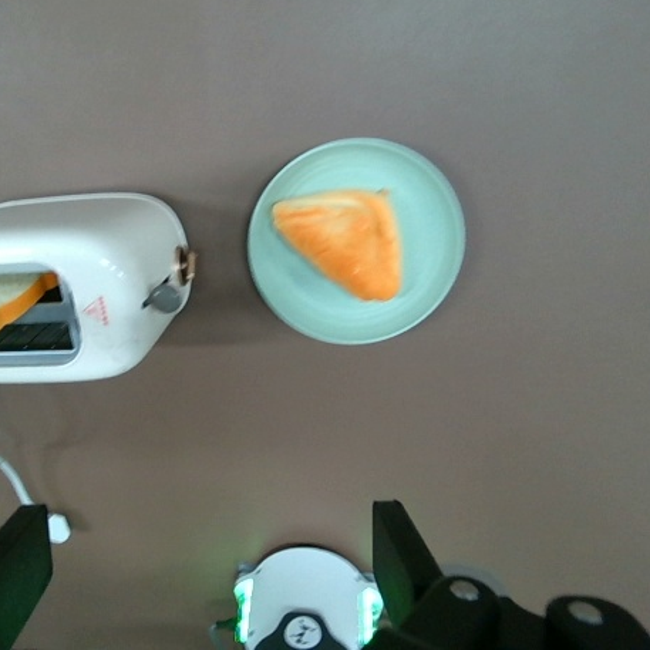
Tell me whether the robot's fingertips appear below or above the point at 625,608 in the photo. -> above
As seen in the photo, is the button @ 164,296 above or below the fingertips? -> above
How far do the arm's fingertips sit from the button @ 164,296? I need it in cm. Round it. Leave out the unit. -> 29
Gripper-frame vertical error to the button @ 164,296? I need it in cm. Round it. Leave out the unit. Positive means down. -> -3
